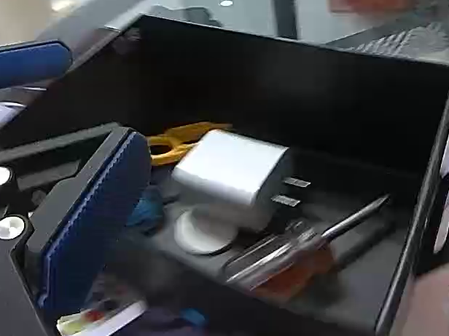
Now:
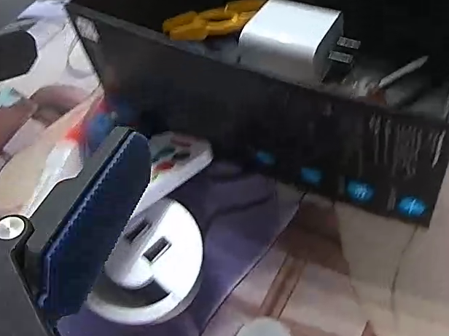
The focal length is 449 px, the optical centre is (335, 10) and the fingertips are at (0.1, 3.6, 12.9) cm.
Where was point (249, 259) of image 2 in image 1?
out of view
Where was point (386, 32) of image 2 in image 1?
[341, 165]
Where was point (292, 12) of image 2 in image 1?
[233, 149]
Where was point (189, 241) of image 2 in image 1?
out of view
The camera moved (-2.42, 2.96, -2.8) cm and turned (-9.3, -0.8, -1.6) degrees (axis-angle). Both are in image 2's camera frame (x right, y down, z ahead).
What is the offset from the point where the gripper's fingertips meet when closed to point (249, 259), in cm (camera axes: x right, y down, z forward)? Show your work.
Same point in image 1: out of view, so can't triangulate
Depth: about 16.0 cm
Right of the camera: about -3.5 cm
Down from the camera: about 10.2 cm
Offset = (right, down, depth) - fingertips = (-3.5, 10.2, 16.0) - (0.1, 3.6, 12.9) = (-3.6, 6.6, 3.1) cm
Would the fingertips close on that exact spot? no
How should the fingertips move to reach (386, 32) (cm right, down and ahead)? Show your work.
Same point in image 1: (341, 165)
Lens distortion: too large to triangulate
Depth: about 26.2 cm
Right of the camera = (x - centre x) * depth / focal length = (386 - 335) * 26.2 / 449 = 3.0 cm
Down from the camera = (y - centre y) * depth / focal length = (32 - 10) * 26.2 / 449 = 1.3 cm
Offset = (right, down, depth) - fingertips = (3.0, 1.3, 26.2) - (0.1, 3.6, 12.9) = (2.9, -2.3, 13.3) cm
Would the fingertips close on that exact spot? no
